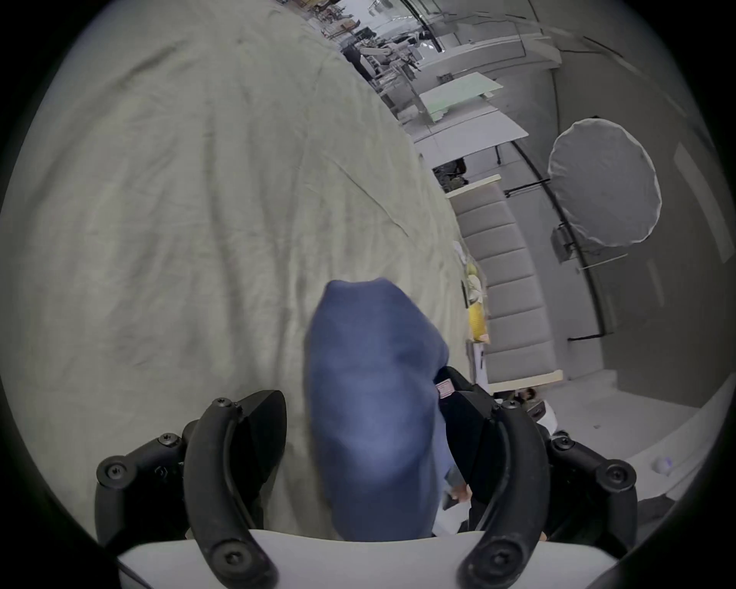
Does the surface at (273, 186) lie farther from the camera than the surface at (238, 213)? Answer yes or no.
Yes

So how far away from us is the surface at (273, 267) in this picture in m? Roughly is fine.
0.11 metres

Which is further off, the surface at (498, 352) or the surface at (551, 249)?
The surface at (551, 249)

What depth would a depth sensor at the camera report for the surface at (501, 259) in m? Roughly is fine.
0.98 metres

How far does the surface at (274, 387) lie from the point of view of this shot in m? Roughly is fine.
0.10 metres

